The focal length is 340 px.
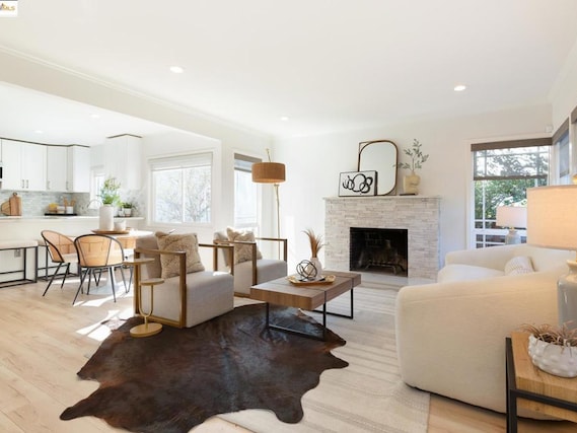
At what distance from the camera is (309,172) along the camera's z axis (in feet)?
21.1

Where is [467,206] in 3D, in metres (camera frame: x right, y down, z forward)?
(2.68, -0.15, 5.01)

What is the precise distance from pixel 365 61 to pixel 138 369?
3.31 m

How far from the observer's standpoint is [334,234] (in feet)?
19.3

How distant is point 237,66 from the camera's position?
3.44 metres

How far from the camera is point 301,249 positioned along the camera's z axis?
6482mm

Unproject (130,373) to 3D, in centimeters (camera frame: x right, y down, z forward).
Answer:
(-110, 110, 237)

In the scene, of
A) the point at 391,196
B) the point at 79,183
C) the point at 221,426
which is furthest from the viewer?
the point at 79,183

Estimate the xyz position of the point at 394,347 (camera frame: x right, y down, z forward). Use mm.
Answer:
(886, 1088, 2797)

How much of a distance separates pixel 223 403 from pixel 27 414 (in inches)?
42.6

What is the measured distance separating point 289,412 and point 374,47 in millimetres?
2944

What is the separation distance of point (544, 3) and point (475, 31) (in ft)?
1.52

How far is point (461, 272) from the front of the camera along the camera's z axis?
320 cm

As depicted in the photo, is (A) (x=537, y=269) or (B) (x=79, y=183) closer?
(A) (x=537, y=269)

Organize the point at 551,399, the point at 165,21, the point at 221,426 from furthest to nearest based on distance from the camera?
the point at 165,21 > the point at 221,426 > the point at 551,399

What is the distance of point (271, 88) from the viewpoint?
161 inches

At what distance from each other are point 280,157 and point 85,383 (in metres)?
5.16

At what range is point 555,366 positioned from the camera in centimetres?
137

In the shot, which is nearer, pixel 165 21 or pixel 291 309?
pixel 165 21

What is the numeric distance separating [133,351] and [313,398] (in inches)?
61.4

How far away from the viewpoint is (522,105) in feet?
15.2

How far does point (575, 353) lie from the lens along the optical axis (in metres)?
1.35

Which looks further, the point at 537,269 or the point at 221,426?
the point at 537,269
